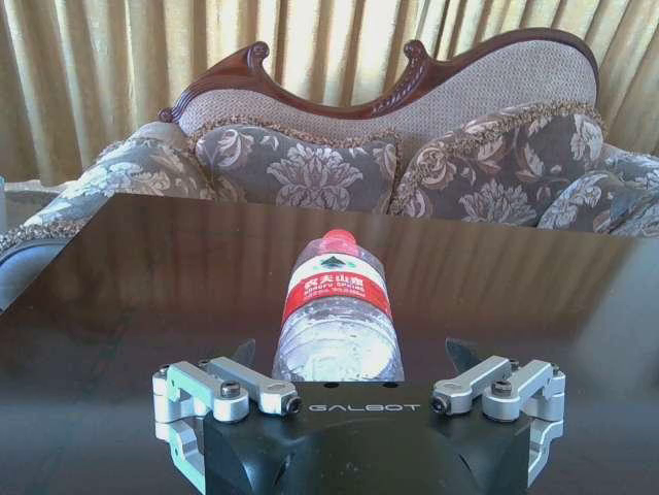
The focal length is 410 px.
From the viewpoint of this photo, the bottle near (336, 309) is 0.21 meters away.
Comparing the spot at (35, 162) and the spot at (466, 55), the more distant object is the spot at (35, 162).
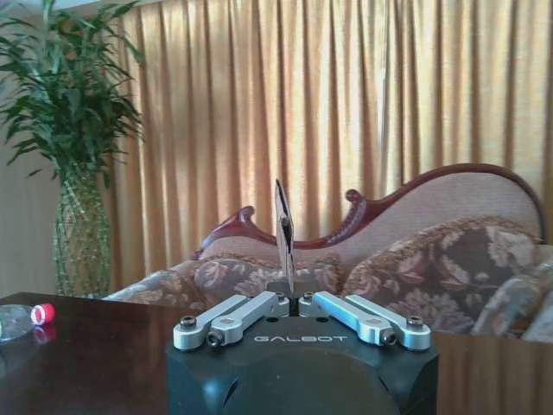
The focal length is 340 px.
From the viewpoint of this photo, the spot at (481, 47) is 1.93 meters away.
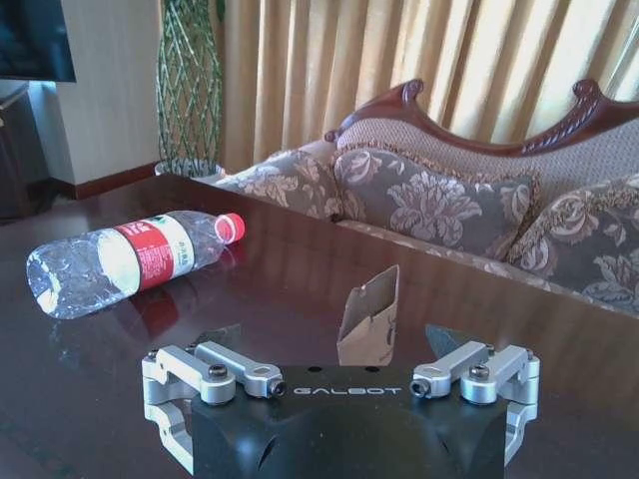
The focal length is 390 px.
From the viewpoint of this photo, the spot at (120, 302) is 0.35 meters away.
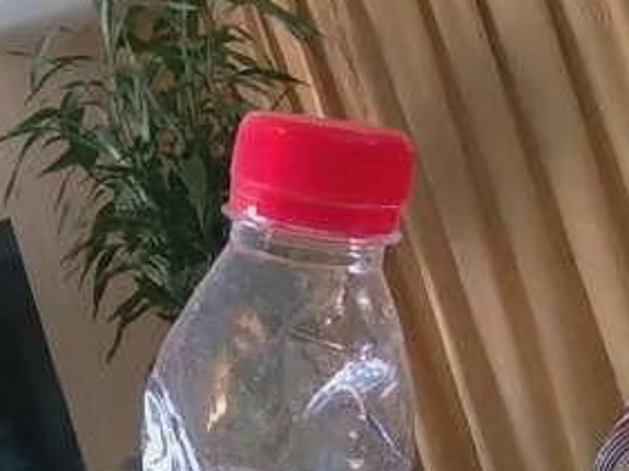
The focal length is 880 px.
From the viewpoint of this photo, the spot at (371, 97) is 2.60 meters away.
